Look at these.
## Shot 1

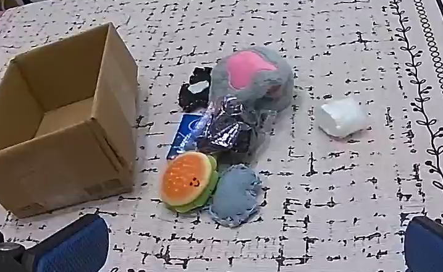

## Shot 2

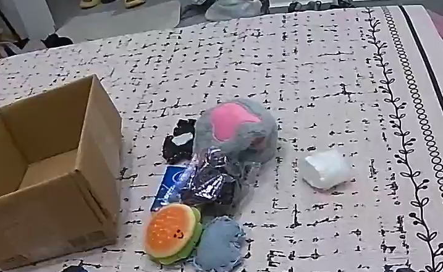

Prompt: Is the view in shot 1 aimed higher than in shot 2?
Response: no

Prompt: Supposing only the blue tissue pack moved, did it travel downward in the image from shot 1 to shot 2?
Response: yes

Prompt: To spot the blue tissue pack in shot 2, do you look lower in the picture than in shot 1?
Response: yes

